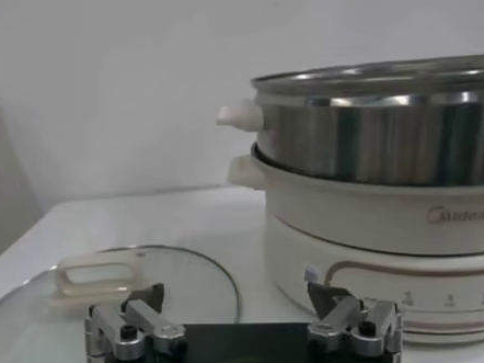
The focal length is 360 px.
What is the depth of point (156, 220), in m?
0.613
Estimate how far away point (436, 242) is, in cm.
26.1
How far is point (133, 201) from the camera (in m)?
0.716
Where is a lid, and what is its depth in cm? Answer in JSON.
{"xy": [21, 351], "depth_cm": 34.2}
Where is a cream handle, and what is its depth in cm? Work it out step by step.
Position in the image: (125, 257)
Edges: (54, 279), (141, 269)
Span in the image = √((141 - 54)² + (279 - 269)²) = 88 px
True span ≈ 9.1 cm
Distance from the camera = focal length × true span / span in the image = 360 × 9.1 / 88 = 37.2 cm
